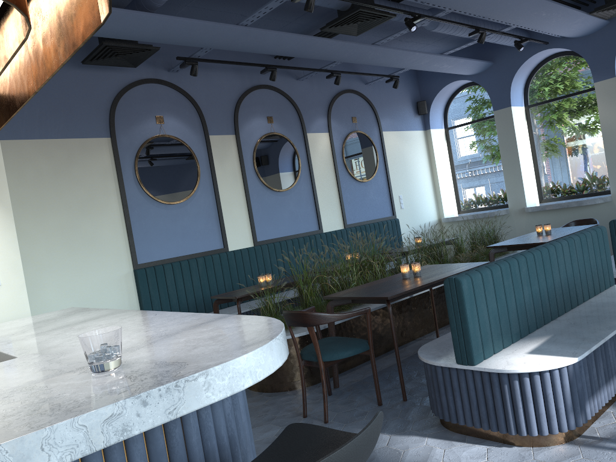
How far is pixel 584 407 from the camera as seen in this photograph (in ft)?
9.37

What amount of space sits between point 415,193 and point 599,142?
3024 millimetres

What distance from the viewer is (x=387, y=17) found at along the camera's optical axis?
5.89 metres

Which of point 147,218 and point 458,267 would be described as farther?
point 147,218

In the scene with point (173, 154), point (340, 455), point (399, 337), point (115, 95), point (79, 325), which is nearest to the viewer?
point (340, 455)

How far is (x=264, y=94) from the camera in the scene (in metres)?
7.62

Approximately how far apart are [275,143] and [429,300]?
332cm

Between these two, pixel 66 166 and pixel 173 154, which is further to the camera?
pixel 173 154

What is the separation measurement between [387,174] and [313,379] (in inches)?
211

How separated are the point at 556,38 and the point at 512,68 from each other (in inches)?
31.0

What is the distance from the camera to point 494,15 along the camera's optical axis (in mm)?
6247

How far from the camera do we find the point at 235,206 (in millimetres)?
7111

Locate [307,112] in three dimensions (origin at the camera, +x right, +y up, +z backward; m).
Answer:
(-0.01, 1.80, -8.13)

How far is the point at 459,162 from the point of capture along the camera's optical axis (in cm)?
1025

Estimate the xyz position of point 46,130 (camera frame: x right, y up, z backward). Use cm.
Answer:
(-276, 106, -562)

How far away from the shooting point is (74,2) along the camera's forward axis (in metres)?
2.02

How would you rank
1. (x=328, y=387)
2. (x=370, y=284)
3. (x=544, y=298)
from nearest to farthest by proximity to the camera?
1. (x=544, y=298)
2. (x=328, y=387)
3. (x=370, y=284)

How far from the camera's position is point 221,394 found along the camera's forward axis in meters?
1.25

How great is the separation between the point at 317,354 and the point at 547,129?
7.06 m

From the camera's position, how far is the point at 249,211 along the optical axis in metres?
7.22

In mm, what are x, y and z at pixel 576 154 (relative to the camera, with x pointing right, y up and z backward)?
(4357, 1234, -8653)

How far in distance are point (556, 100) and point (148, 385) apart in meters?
9.11

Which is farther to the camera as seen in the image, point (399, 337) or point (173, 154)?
point (173, 154)
